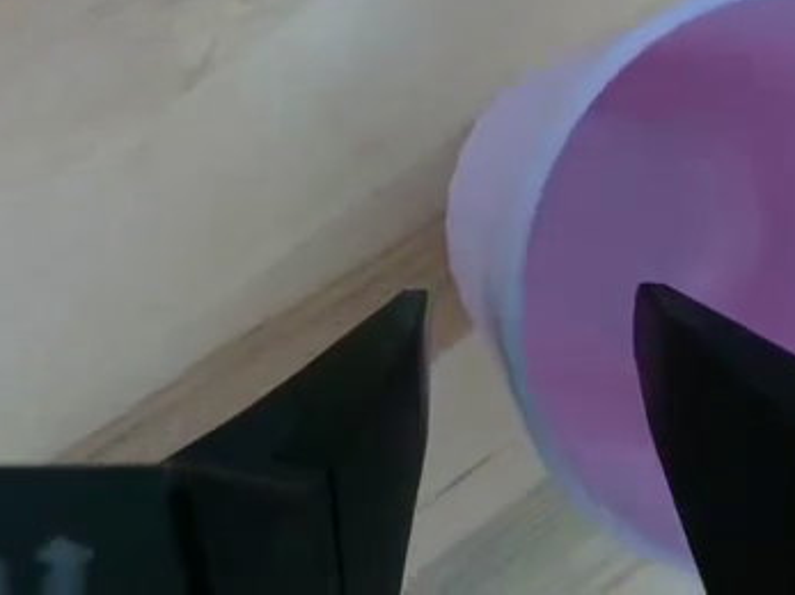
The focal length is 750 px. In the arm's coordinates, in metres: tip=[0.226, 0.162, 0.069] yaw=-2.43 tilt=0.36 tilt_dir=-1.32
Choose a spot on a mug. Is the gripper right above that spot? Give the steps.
Mug: at (791, 159)
Going straight down, the gripper lands at: (456, 262)
Error right in the image ≈ 0.062 m
Error up in the image ≈ 0.024 m
Image right, in the arm's axes = (cos(yaw), sin(yaw)) = (cos(-2.43), sin(-2.43)) = (-0.757, -0.653)
Image up, in the arm's axes = (-sin(yaw), cos(yaw)) = (0.653, -0.757)
Move = error right × image right + error up × image up = 0.062 × (-0.757, -0.653) + 0.024 × (0.653, -0.757) = (-0.031, -0.059) m
New position = tip + move = (0.226, 0.162) + (-0.031, -0.059) = (0.195, 0.103) m
Length of the move = √((-0.031)² + (-0.059)²) = 0.067 m
Lined up (within 0.02 m)? 0.067 ≥ 0.02, so no
